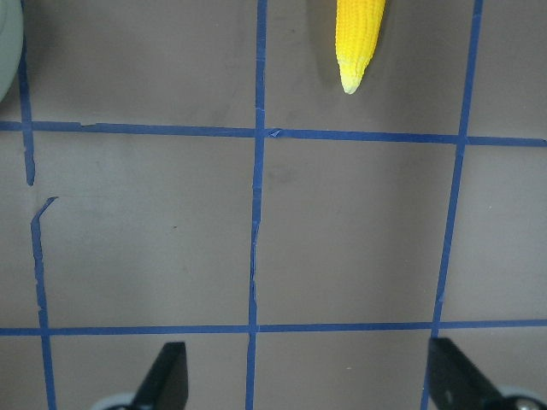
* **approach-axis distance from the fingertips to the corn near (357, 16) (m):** 0.247
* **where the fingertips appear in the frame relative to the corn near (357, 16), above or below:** below
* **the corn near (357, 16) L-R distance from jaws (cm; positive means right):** 6.5
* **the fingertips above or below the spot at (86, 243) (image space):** below
